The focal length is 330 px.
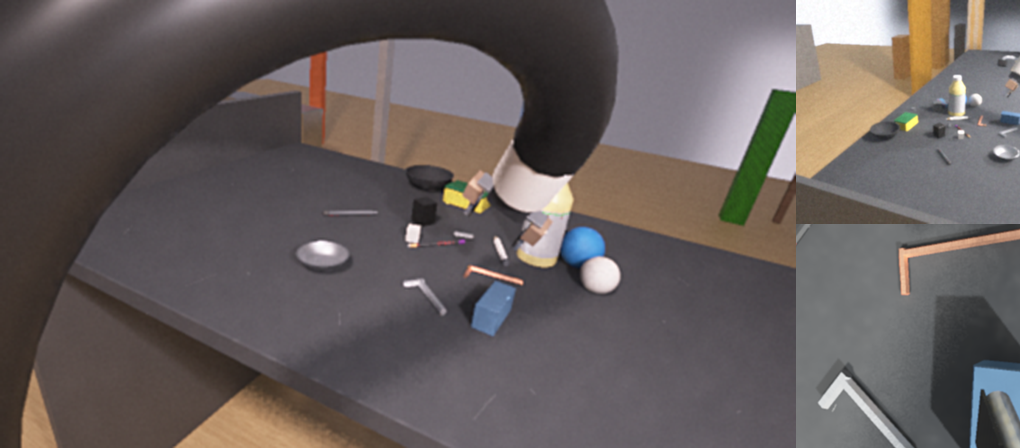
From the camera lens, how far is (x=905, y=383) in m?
0.22

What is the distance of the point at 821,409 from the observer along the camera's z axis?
250 mm

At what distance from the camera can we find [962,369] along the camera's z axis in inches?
8.23

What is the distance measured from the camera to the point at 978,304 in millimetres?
204

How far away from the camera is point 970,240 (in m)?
0.20
